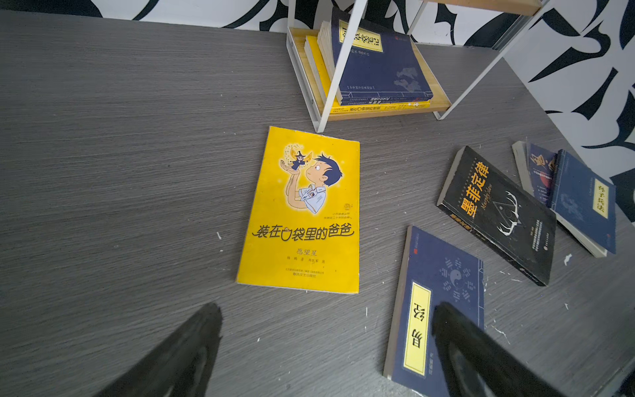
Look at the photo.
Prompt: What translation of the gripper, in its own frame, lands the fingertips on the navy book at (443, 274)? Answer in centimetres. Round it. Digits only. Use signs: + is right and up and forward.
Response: 17, -16, 17

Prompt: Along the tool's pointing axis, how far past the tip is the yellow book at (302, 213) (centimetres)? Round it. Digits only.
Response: 20

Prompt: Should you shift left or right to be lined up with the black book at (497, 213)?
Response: right

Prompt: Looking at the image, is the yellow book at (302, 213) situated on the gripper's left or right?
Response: left

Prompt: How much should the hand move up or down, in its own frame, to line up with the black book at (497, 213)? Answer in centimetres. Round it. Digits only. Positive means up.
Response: -12

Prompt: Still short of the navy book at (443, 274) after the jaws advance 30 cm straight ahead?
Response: Nope

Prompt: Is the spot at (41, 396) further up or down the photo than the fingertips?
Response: Down

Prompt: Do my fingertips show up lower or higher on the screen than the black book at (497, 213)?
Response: Lower

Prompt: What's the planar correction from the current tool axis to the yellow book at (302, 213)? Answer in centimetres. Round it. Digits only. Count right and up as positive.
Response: -3, -7

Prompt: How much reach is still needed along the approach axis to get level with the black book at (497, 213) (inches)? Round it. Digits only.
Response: 11

